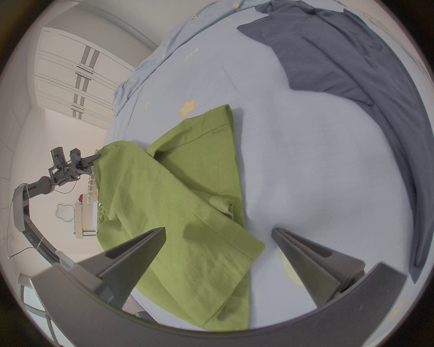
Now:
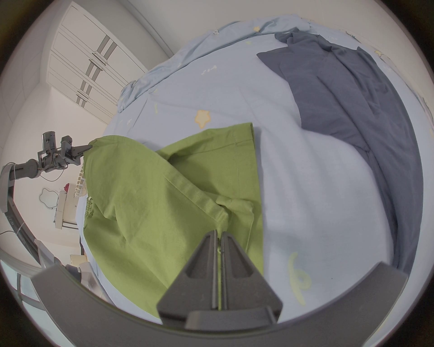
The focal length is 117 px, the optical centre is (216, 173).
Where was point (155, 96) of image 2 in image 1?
[144, 92]
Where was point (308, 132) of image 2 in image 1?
[297, 91]
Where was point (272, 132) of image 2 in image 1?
[258, 99]
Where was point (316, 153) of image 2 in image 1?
[311, 114]
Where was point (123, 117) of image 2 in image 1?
[119, 120]
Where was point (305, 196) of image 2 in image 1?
[302, 164]
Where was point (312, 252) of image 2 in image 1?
[316, 231]
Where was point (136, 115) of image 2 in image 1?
[130, 114]
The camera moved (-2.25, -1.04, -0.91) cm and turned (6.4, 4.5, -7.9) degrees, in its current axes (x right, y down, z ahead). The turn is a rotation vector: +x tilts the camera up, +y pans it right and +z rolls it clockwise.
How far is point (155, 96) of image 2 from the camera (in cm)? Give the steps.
Match in image 1: (144, 92)
Lens distortion: too large to triangulate
Depth ≈ 38.1 cm
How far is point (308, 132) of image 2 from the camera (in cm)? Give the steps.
Match in image 1: (297, 91)
Lens distortion: too large to triangulate
Depth ≈ 10.9 cm
